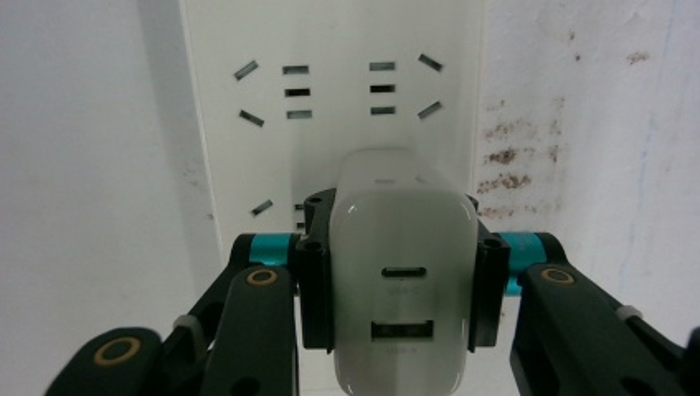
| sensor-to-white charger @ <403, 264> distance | 7.6 cm |
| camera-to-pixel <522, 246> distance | 8.5 cm |
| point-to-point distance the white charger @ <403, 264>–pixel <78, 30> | 13.6 cm |
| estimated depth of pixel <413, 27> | 10.2 cm |
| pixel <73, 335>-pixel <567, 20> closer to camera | Pixel <567, 20> |
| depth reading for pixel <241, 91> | 10.5 cm |
